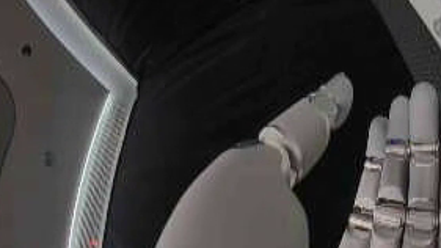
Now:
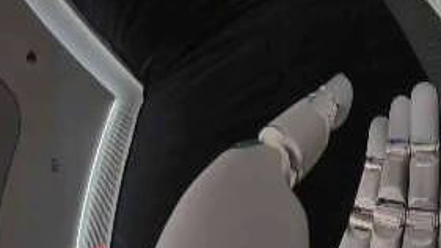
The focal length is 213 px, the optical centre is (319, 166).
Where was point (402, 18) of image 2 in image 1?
[390, 20]
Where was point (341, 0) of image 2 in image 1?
[335, 0]
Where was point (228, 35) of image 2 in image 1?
[223, 32]
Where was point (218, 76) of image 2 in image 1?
[212, 72]
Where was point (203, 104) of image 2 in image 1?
[196, 100]
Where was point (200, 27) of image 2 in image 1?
[195, 23]
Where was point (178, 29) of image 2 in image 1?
[173, 24]
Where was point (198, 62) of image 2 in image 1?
[192, 58]
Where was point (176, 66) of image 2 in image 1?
[171, 62]
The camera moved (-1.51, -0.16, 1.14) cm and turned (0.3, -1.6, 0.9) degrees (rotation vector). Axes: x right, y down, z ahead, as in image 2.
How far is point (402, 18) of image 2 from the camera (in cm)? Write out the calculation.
Match in image 1: (390, 20)
Lens distortion: too large to triangulate
Estimated depth ≈ 37.9 cm
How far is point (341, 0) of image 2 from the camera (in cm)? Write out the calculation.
Match in image 1: (335, 0)
Lens distortion: too large to triangulate
Estimated depth ≈ 137.5 cm
